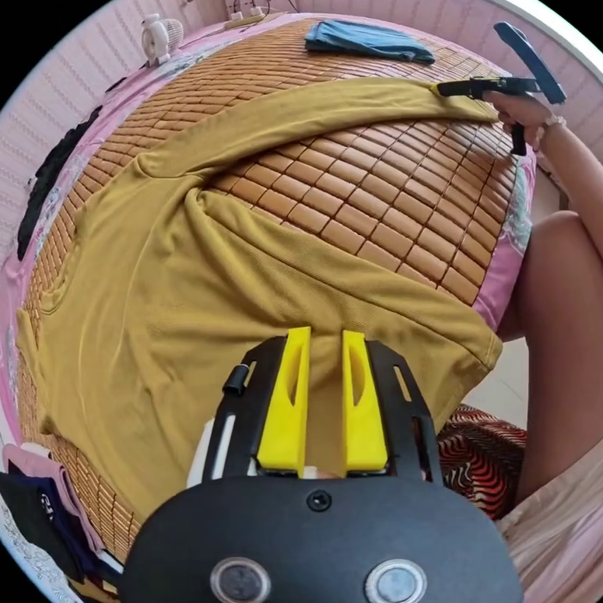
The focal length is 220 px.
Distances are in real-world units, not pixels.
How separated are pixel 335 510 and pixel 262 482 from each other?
0.02 metres

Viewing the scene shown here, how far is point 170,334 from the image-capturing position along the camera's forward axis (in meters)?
0.22

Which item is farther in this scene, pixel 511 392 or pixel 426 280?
pixel 511 392

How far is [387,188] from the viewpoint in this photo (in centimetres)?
23.5

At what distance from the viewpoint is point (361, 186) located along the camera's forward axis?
0.24 meters

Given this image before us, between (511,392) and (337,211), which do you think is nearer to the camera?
(337,211)

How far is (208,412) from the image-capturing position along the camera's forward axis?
7.99 inches

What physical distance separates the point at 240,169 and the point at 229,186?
0.03 metres

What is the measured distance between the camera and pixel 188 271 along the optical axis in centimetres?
23.8

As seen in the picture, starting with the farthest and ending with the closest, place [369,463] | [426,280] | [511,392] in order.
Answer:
[511,392]
[426,280]
[369,463]

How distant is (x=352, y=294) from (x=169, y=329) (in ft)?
0.66

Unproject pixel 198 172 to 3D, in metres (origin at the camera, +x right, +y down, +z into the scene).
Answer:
(-0.142, -0.178, 0.259)

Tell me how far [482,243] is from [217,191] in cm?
33.7

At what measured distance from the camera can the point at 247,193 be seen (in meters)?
0.25

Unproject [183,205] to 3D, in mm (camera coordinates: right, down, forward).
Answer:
(-157, -128, 258)

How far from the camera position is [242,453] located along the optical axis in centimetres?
5.8

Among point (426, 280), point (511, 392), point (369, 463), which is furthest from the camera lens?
point (511, 392)

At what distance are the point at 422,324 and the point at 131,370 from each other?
33.6cm

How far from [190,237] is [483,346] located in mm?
353

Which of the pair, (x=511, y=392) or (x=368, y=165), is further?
(x=511, y=392)

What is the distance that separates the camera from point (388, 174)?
0.787 ft

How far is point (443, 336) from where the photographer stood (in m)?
0.18

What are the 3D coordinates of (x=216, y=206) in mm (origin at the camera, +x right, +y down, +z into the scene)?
(-103, -114, 245)
